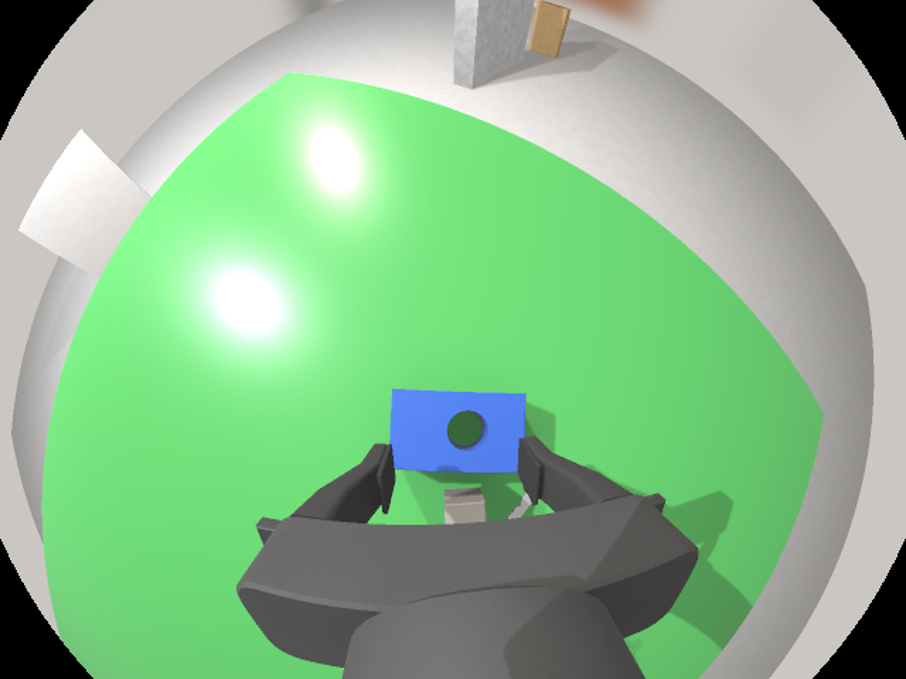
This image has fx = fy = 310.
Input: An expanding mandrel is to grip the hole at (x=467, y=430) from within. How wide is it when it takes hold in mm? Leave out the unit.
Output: 24
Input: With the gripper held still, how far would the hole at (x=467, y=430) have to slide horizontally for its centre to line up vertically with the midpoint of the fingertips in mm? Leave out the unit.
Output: 15
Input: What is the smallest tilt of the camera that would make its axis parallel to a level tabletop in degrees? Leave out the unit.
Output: 76
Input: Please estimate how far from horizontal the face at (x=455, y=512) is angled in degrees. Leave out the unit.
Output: 1
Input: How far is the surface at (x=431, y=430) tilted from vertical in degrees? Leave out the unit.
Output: 90
